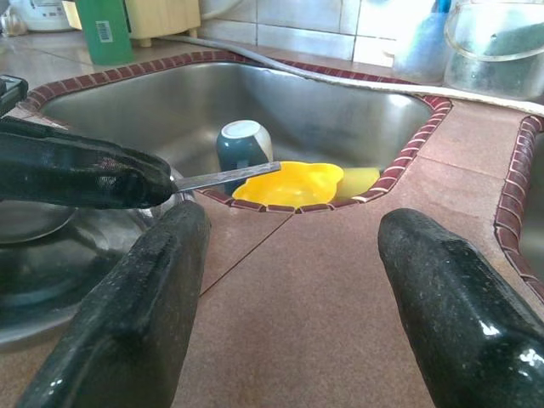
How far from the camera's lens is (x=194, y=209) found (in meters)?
0.10

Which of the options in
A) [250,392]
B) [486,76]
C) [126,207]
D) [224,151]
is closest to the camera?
[250,392]

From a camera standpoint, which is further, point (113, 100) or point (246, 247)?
point (113, 100)

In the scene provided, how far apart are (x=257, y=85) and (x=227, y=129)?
134 millimetres

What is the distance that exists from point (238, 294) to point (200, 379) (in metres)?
0.04

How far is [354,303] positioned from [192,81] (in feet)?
1.69

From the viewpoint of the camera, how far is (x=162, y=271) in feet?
0.22

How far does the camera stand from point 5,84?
14.6cm

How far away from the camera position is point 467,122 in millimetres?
330

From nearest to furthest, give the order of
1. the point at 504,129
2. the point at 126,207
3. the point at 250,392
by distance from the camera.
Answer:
the point at 250,392 < the point at 126,207 < the point at 504,129

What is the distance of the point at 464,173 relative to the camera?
24.7 cm

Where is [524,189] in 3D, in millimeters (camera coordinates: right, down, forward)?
(178, -7, 237)

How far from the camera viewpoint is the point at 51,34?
723 millimetres

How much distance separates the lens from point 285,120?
55.8cm

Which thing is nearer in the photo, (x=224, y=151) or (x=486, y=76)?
(x=486, y=76)

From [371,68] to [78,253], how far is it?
1.545 ft

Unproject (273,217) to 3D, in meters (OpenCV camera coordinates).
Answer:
(0.001, 0.011, 0.202)

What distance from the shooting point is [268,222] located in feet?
0.65

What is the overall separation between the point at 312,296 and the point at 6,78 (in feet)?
0.55

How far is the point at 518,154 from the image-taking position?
0.905ft

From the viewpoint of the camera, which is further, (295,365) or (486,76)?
(486,76)

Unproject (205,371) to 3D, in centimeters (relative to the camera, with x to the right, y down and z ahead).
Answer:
(-2.4, 6.3, 12.4)

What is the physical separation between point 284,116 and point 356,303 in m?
0.45
